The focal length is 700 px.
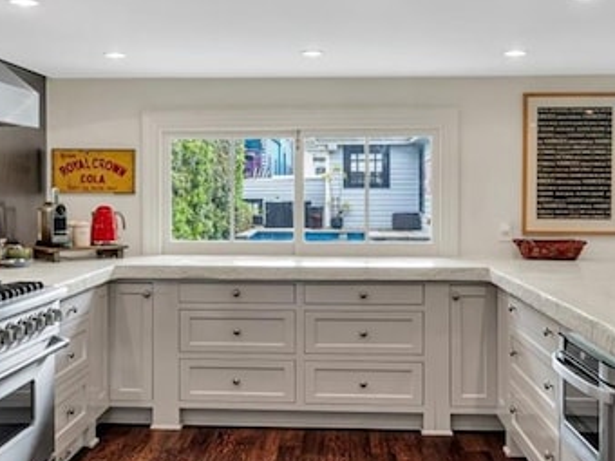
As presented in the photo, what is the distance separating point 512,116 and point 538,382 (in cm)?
202

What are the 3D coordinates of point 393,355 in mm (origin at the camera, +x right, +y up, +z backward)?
(479, -696, -3969)

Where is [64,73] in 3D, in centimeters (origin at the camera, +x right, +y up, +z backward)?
(-154, 100, -438)

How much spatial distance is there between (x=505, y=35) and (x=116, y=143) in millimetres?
2610

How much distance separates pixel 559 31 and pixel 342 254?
1991 mm

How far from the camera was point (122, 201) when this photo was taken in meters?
4.67

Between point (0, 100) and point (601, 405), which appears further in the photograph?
point (0, 100)

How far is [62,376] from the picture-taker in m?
3.33

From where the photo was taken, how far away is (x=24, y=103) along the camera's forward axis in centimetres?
301

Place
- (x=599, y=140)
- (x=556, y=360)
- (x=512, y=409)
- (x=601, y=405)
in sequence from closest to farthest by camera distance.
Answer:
(x=601, y=405)
(x=556, y=360)
(x=512, y=409)
(x=599, y=140)

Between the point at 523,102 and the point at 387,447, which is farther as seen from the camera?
the point at 523,102

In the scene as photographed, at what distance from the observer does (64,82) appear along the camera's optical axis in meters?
4.63

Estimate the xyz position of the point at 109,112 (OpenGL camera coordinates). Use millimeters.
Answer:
(-1323, 786, -4629)

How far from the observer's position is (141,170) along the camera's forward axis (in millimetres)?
4644

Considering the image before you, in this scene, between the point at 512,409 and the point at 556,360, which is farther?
the point at 512,409

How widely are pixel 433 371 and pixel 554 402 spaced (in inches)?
45.5

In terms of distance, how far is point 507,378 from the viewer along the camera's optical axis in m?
3.71

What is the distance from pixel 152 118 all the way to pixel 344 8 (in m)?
2.19

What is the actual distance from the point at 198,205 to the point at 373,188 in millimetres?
1180

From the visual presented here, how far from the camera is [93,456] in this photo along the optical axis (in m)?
3.62

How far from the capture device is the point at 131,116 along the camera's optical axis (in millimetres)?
4633

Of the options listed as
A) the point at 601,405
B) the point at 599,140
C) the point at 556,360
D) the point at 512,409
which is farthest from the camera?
the point at 599,140

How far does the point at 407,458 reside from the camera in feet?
11.9
